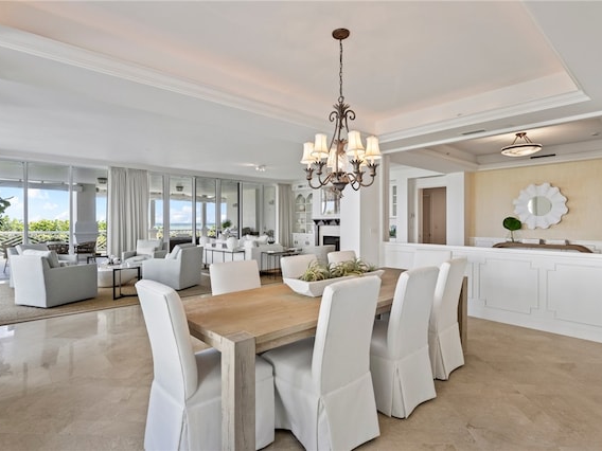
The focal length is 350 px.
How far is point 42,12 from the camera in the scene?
2389 millimetres

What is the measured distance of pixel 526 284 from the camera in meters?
4.13

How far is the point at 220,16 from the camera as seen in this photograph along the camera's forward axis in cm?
243

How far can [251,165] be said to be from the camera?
28.5 feet

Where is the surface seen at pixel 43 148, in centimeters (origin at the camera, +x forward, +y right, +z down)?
(677, -496, -148)

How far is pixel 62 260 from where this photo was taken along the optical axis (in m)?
6.64

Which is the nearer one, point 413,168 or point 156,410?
point 156,410

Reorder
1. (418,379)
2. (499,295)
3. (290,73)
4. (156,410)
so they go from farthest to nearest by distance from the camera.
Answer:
(499,295) → (290,73) → (418,379) → (156,410)

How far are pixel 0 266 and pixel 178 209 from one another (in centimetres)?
405

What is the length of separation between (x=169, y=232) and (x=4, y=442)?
7888 mm

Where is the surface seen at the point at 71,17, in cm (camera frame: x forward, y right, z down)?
(246, -161, -147)

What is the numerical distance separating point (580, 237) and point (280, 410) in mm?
6477

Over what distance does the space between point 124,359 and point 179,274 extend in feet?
9.72

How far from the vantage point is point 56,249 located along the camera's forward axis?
778 centimetres

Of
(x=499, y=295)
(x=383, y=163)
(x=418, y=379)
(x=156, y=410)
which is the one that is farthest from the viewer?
(x=383, y=163)

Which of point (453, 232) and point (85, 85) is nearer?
point (85, 85)

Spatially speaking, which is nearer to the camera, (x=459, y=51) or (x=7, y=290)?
(x=459, y=51)

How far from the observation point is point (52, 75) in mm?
2746

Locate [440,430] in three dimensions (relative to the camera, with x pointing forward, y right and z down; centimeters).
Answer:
(209, 85, 124)

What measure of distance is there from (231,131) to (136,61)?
2.65 m

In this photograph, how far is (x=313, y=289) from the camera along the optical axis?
2.46 metres

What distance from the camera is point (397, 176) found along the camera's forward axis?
8534 mm

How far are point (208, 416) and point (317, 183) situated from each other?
28.7 feet
